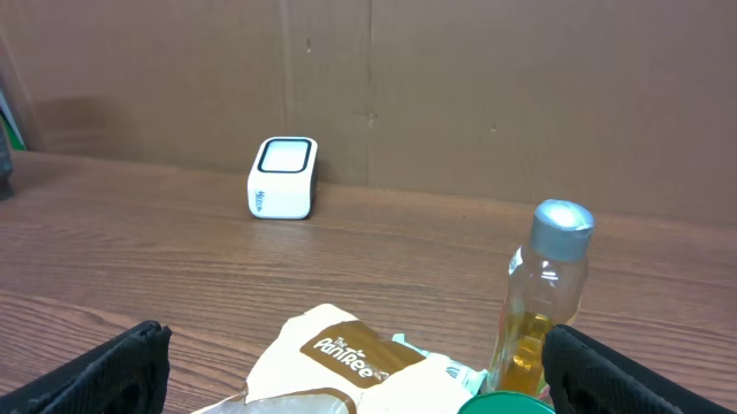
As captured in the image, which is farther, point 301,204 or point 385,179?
point 385,179

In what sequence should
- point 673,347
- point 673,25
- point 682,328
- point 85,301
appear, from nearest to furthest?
point 673,347 < point 682,328 < point 85,301 < point 673,25

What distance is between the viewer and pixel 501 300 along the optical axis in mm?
384

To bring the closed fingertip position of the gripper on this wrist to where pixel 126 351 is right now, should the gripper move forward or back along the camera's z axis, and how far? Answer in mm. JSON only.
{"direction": "back", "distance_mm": 18}

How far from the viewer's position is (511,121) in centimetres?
55.4

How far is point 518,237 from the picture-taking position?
0.498 metres

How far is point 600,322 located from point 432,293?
0.528 feet

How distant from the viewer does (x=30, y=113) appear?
81.9cm

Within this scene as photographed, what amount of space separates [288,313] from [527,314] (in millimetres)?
229

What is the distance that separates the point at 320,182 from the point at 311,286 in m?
0.303

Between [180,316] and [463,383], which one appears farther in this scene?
[180,316]

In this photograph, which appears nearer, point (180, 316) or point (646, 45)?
point (180, 316)

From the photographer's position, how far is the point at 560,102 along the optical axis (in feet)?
1.725

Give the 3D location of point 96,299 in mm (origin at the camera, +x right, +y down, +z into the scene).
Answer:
(-277, 98, 382)

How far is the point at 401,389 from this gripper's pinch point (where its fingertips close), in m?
0.156

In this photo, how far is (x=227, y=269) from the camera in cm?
43.1

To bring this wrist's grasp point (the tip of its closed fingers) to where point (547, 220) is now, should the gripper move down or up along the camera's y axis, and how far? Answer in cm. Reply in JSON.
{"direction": "up", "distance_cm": 2.7}

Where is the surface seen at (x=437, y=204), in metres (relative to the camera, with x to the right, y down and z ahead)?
(0.114, -0.002, 0.590)

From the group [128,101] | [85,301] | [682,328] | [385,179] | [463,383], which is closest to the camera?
[463,383]

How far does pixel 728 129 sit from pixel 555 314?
487 mm

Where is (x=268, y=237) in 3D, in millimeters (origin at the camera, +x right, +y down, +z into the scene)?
(-127, 43, 496)

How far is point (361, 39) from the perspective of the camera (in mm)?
562

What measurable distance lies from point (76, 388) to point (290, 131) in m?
0.620

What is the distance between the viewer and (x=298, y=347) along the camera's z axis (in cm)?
26.8

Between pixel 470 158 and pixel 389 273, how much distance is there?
26.4cm

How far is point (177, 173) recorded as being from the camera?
71.4 centimetres

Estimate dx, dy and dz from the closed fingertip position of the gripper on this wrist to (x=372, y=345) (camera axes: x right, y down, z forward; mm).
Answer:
(6, 65, 169)
